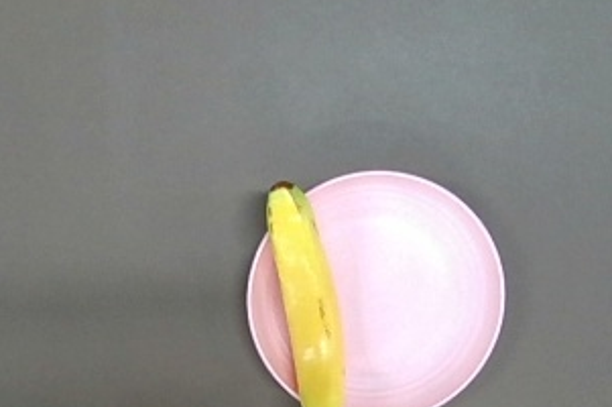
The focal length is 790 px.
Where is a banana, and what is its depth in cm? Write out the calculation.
Location: (308, 287)
Edges: (287, 321), (339, 311)
Apparent size = sqrt((339 - 287)^2 + (321 - 311)^2) = 53 px
Real size: about 3.9 cm
Depth = focal length * real size / apparent size = 790 * 3.9 / 53 = 58.1 cm
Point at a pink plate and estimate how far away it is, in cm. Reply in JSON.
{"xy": [411, 255], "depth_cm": 61.2}
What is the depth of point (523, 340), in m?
0.626
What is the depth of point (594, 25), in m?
0.581
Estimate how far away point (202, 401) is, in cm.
64.5
